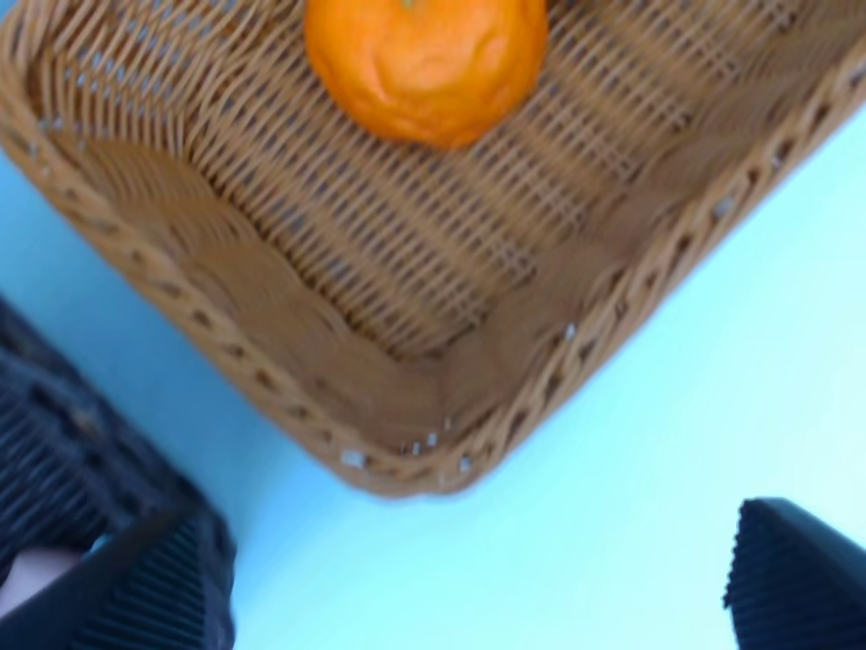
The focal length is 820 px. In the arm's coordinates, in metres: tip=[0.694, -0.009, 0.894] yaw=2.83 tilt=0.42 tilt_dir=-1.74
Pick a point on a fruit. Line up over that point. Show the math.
Fruit: pixel (430, 73)
Where the gripper would land: (472, 446)
Gap right in the picture ~ -0.011 m
Gap up in the picture ~ 0.103 m
Picture right, in the arm's axes = (cos(yaw), sin(yaw)) = (cos(2.83), sin(2.83)) = (-0.952, 0.307)
Picture up, in the arm's axes = (-sin(yaw), cos(yaw)) = (-0.307, -0.952)
Move = gap right * picture right + gap up * picture up = -0.011 * (-0.952, 0.307) + 0.103 * (-0.307, -0.952) = (-0.021, -0.101) m
New position = tip + move = (0.694, -0.009) + (-0.021, -0.101) = (0.673, -0.110) m
Distance to move = sqrt((-0.021)**2 + (-0.101)**2) = 0.103 m
Lined up already (within 0.02 m)? 0.103 >= 0.02, so no
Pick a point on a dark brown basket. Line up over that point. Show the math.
Dark brown basket: pixel (407, 301)
Where the gripper would land: (472, 446)
Gap right in the picture ~ -0.023 m
Gap up in the picture ~ 0.042 m
Picture right, in the arm's axes = (cos(yaw), sin(yaw)) = (cos(2.83), sin(2.83)) = (-0.952, 0.307)
Picture up, in the arm's axes = (-sin(yaw), cos(yaw)) = (-0.307, -0.952)
Move = gap right * picture right + gap up * picture up = -0.023 * (-0.952, 0.307) + 0.042 * (-0.307, -0.952) = (0.009, -0.047) m
New position = tip + move = (0.694, -0.009) + (0.009, -0.047) = (0.703, -0.056) m
Distance to move = sqrt(0.009**2 + (-0.047)**2) = 0.048 m
Lined up already (within 0.02 m)? 0.048 >= 0.02, so no
